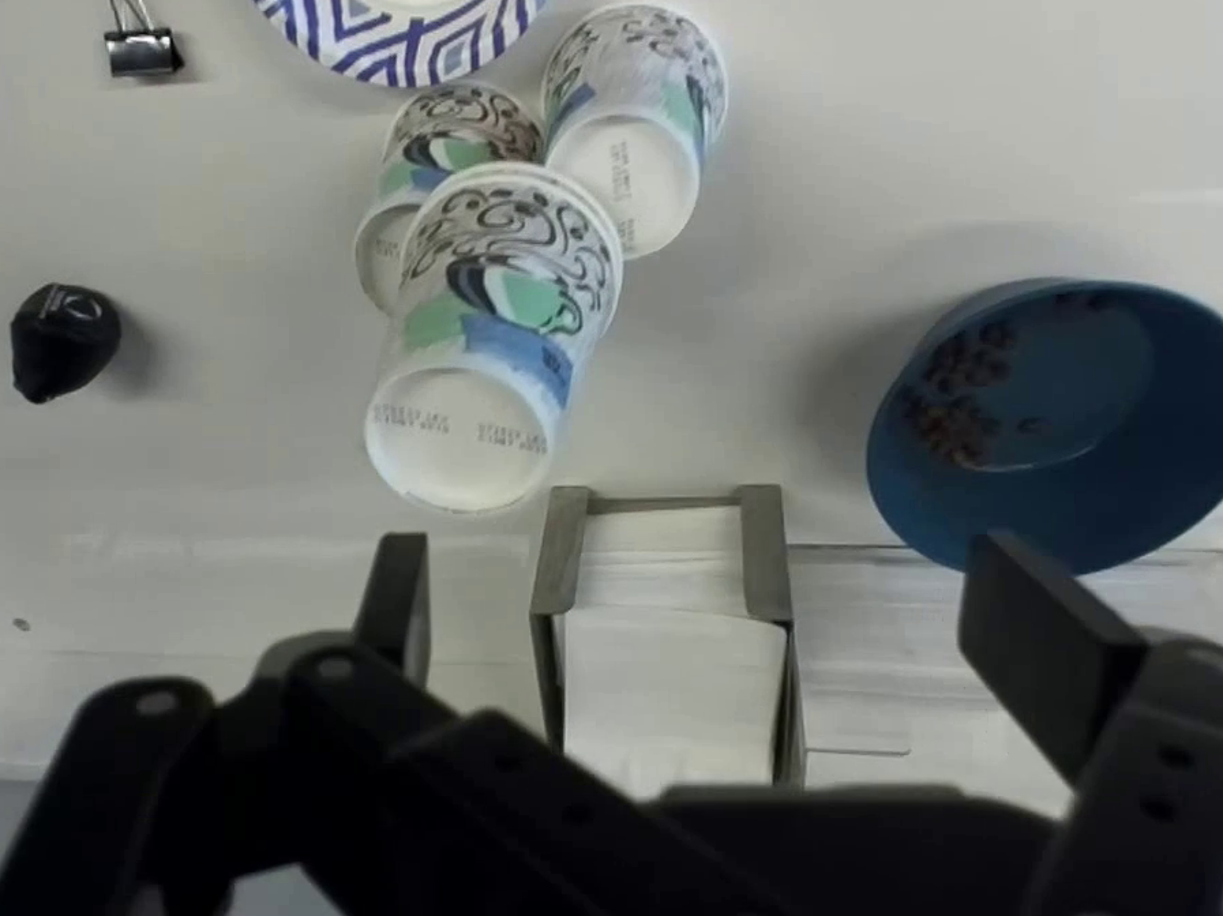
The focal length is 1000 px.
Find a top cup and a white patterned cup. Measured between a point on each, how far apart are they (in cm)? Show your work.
Top cup: pixel (637, 70), depth ≈ 39.6 cm
White patterned cup: pixel (503, 308), depth ≈ 32.3 cm
Offset in the image plane ≈ 11.7 cm
Depth offset = 39.6 − 32.3 = 7.3 cm
Total distance = √(offset in the image plane² + depth offset²) = √(11.7² + 7.3²) = 13.8 cm
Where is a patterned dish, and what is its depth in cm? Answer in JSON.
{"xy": [401, 42], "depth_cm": 45.6}
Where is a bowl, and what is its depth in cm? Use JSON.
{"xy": [1068, 427], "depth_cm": 54.7}
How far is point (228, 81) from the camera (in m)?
0.50
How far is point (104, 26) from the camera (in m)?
0.49
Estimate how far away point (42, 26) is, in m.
0.50
